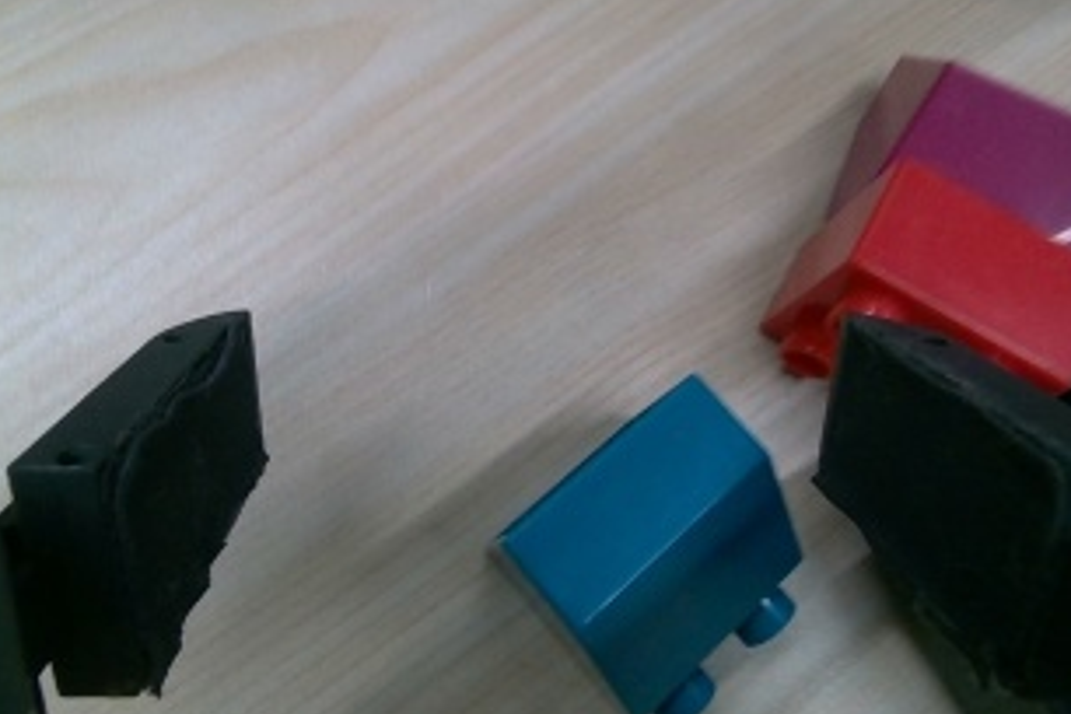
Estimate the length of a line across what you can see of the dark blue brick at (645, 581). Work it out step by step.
Actual size ≈ 3.2 cm
Opposite edges: (576, 642), (772, 473)
Size in the image = sqrt((772 - 576)^2 + (642 - 473)^2) = 259 px
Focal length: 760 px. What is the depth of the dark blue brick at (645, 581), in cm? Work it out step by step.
Depth = focal length * actual size / size in the image = 760 * 3.2 / 259 = 9.4 cm
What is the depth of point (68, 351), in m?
0.12
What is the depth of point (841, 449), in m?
0.09
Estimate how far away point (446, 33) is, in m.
0.14
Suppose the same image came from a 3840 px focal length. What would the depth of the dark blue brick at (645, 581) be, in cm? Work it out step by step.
Depth = focal length * actual size / size in the image = 3840 * 3.2 / 259 = 47.4 cm
